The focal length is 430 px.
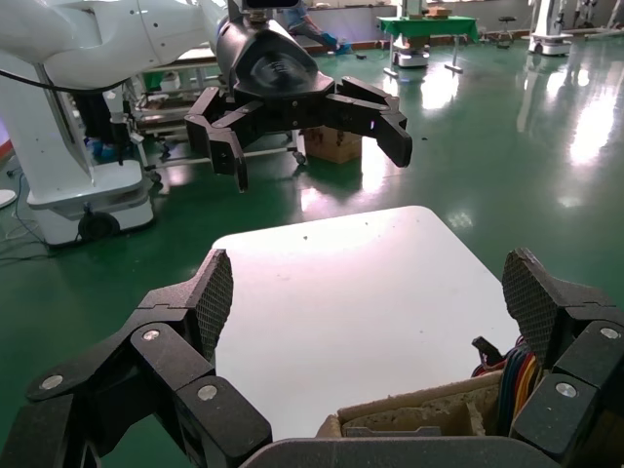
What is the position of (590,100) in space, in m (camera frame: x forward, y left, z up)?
(4.045, -2.765, 1.324)

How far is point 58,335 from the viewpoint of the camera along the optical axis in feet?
5.691

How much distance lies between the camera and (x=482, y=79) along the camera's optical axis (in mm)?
4901

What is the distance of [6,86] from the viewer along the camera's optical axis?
171.6 centimetres

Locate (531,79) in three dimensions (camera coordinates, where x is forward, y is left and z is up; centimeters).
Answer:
(485.2, -259.1, 182.3)

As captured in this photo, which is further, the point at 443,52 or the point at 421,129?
the point at 443,52

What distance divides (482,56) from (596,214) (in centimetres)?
453.3

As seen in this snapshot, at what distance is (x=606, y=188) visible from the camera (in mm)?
2567

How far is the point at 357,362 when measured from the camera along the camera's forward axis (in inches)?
28.28

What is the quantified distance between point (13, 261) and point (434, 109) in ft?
11.509

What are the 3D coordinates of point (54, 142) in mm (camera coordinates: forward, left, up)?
(1894, 1107, 392)

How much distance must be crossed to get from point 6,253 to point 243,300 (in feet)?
6.620

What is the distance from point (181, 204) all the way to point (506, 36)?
266.34 inches

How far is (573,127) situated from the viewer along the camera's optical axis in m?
3.489

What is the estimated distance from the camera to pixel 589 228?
7.268 feet

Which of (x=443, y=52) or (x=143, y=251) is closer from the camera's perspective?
(x=143, y=251)

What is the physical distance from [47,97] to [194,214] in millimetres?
942

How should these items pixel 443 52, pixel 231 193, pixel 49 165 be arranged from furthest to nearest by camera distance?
pixel 443 52, pixel 231 193, pixel 49 165

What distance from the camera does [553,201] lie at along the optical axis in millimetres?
2483

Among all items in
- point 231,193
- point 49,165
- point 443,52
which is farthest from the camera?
point 443,52

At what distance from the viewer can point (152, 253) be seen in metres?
2.196

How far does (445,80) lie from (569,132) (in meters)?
1.954
